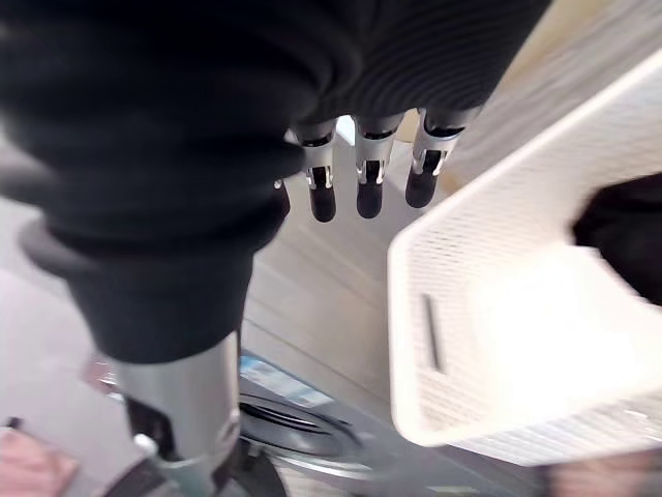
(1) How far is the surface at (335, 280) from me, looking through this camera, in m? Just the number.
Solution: 0.489
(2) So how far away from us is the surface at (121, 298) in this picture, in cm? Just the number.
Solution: 6.2
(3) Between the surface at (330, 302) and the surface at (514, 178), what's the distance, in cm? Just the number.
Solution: 27.5
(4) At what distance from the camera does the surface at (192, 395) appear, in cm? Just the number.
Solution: 8.0
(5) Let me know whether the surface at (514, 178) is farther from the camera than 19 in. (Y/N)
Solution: N
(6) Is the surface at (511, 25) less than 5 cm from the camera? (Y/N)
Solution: N
